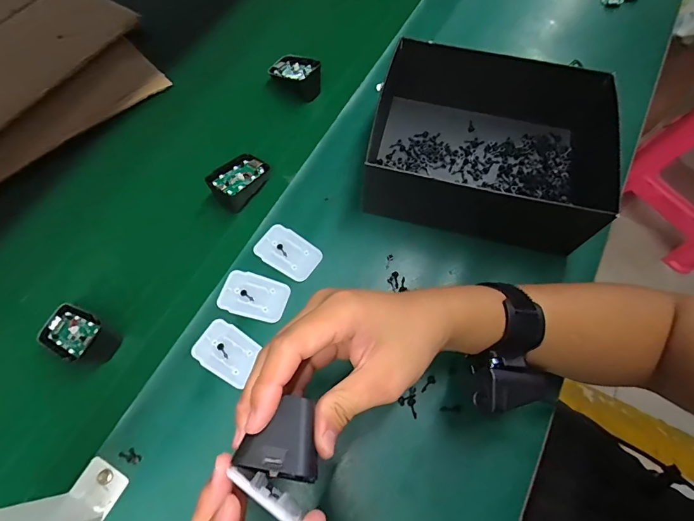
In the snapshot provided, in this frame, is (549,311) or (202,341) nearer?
(549,311)

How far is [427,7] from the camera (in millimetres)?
588

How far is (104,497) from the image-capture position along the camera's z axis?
0.326m

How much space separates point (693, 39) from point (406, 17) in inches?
30.97

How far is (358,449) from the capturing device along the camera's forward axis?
347 mm

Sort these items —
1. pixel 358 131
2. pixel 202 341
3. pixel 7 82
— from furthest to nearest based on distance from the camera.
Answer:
pixel 7 82 > pixel 358 131 > pixel 202 341

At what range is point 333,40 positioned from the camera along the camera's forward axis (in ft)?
1.853

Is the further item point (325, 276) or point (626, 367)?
point (325, 276)

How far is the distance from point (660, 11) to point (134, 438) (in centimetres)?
92.1

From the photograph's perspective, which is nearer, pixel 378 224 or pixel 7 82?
pixel 378 224

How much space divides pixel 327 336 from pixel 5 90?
60.4 centimetres

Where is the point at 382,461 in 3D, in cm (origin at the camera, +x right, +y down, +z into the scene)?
(3.1, 17.9, 34.4)

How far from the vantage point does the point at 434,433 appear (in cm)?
35.1

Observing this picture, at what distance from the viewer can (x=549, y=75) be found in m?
0.427

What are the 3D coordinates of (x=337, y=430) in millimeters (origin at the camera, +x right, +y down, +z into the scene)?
(-6, 100, 229)

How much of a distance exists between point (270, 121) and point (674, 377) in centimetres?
49.8

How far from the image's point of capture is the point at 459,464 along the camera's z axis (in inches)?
13.42

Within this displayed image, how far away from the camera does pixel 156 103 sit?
512mm

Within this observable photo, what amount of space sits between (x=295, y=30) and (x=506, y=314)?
1.715 feet

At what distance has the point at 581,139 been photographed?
450mm

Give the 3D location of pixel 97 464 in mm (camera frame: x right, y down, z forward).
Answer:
(-217, 177, 336)

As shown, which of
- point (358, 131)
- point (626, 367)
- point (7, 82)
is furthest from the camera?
point (7, 82)

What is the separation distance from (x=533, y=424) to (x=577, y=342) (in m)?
0.088
